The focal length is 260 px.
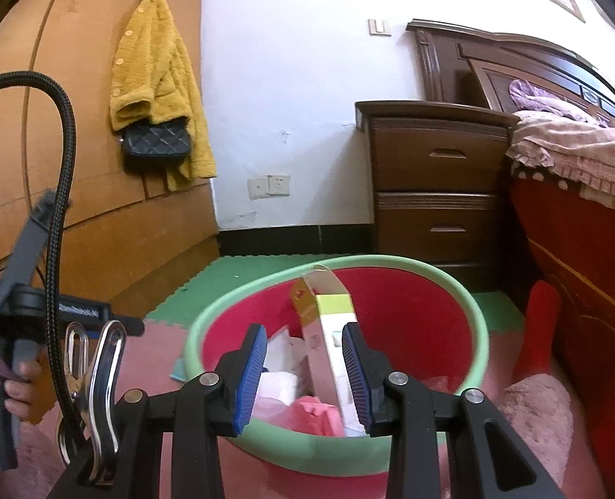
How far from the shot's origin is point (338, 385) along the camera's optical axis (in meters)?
0.206

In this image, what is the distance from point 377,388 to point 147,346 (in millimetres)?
668

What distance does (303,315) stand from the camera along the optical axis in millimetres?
266

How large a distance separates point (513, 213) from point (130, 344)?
3.542 ft

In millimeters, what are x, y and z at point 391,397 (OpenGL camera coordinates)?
(27, -46, -69)

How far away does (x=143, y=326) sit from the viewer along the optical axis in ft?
0.678

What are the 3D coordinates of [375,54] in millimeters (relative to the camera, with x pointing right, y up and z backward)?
(263, 765, -775)

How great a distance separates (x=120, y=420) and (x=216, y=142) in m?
1.133

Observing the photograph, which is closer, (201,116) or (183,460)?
(183,460)

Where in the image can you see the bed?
(580, 157)

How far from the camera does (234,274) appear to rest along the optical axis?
942 mm

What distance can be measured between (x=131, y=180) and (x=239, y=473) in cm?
74.4

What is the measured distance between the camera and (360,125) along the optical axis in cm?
76.9

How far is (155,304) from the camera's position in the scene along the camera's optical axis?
2.410 feet

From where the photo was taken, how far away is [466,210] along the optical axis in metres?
0.575

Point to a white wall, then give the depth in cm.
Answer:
[289, 85], 87.8 cm

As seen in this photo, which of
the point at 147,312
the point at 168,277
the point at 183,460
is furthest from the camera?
the point at 168,277

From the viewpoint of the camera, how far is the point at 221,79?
2.961 ft

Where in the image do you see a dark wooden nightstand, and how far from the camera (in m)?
[436, 182], 0.570 m

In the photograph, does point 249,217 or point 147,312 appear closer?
point 147,312
